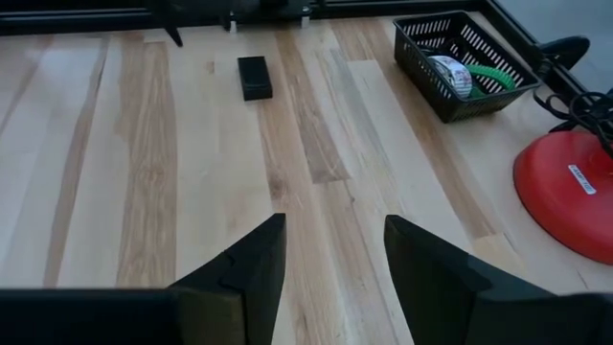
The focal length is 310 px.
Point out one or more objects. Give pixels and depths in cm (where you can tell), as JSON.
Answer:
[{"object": "small black block", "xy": [255, 76], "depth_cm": 37.3}, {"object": "silvery tape roll", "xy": [447, 75], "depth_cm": 34.4}, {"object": "green cylinder", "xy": [492, 76], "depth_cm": 36.0}, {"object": "black tray", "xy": [465, 61]}]

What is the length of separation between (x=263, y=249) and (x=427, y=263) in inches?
1.57

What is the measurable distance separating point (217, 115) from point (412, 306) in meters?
0.318

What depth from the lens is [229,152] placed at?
32.7 centimetres

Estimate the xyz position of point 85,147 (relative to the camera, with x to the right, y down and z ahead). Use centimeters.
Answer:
(-22.8, -2.9, 31.8)

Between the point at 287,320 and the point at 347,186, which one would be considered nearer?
the point at 287,320

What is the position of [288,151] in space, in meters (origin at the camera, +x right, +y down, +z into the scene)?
(-0.020, -0.025, 0.333)

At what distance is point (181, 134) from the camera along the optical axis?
336 millimetres

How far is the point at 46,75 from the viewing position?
371 millimetres

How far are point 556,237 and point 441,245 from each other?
29.9 cm

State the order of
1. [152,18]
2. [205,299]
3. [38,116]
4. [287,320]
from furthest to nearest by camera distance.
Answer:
[152,18], [38,116], [287,320], [205,299]

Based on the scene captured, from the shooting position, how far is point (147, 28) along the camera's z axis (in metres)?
0.435

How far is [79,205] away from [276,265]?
0.280 m

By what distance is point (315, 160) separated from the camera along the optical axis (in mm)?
329

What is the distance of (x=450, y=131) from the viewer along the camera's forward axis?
36.7 cm

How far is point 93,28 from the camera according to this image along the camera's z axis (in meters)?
0.421

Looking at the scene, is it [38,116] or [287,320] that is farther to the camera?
[38,116]

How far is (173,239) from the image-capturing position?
10.70 inches
